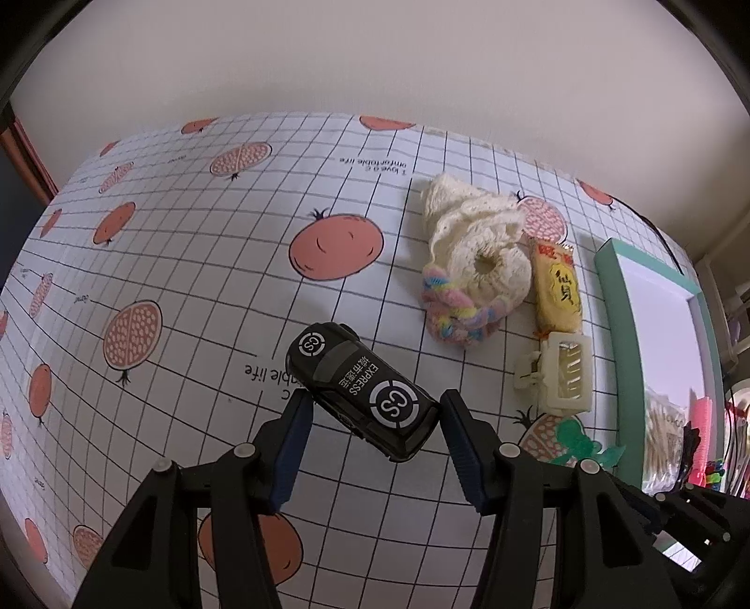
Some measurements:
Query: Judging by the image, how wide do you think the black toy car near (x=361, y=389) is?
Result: About 3cm.
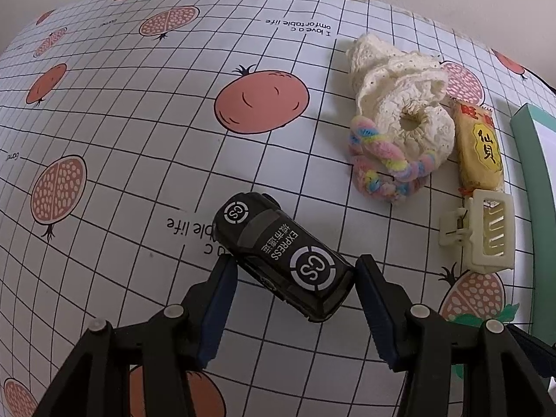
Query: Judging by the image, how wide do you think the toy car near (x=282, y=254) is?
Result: About 3cm.
